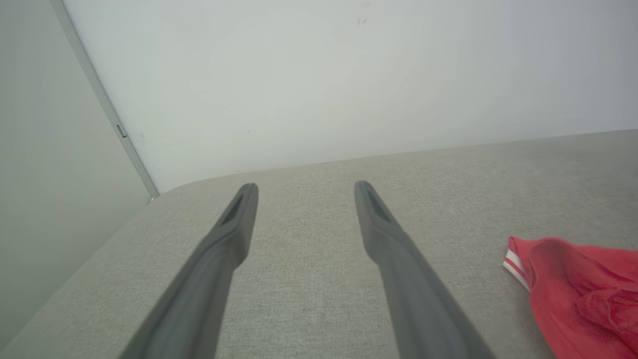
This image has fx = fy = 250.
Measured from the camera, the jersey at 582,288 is 16.9 centimeters away.
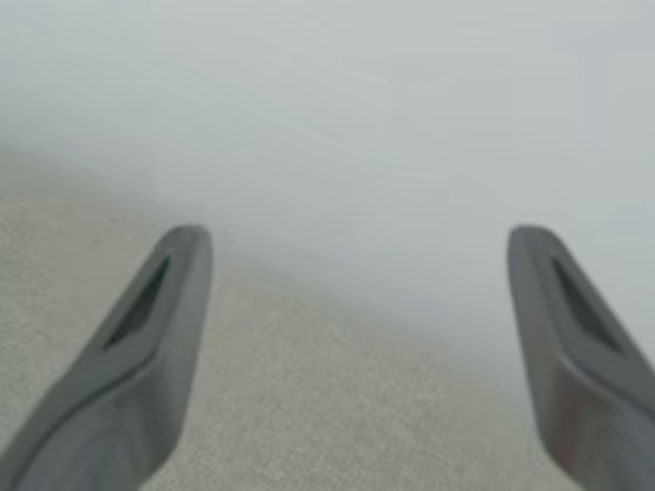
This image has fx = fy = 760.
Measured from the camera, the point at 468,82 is 53.9 centimeters away.
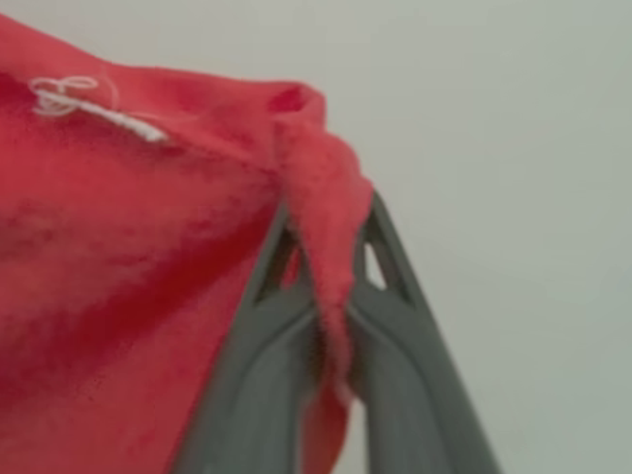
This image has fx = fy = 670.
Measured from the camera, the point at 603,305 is 28.9 centimeters away.
